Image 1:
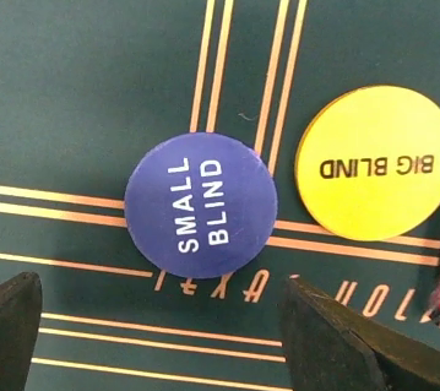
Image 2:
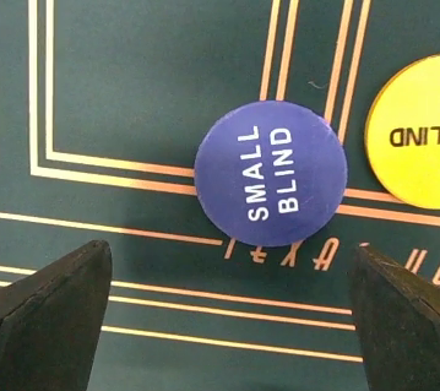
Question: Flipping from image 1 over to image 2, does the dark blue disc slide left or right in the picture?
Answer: right

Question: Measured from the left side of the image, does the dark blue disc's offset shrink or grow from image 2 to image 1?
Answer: shrink

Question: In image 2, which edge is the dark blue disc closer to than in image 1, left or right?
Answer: right

